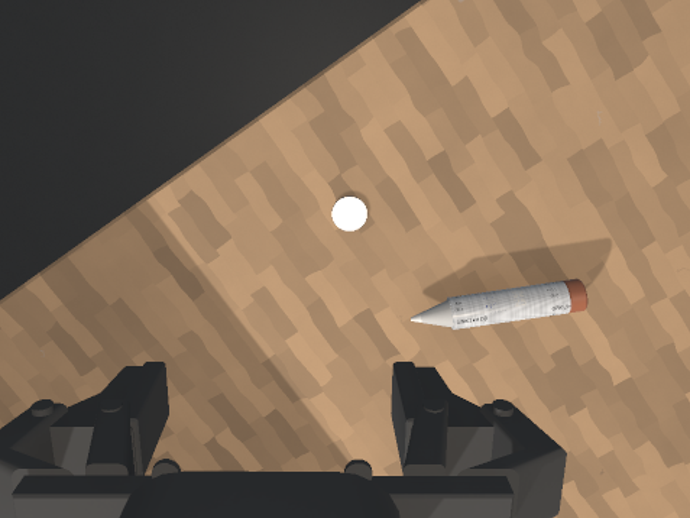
range the spot at (97, 185) to the coin located at (349, 213) = 86.7cm
range the spot at (198, 227) to the marker located at (507, 306) = 17.8cm
the marker located at (507, 306) camera depth = 34.7cm
nearer item, the coin located at (349, 213) vs the spot at (175, 2) = the coin located at (349, 213)
deeper object, the spot at (97, 185) vs the spot at (514, 171) = the spot at (97, 185)
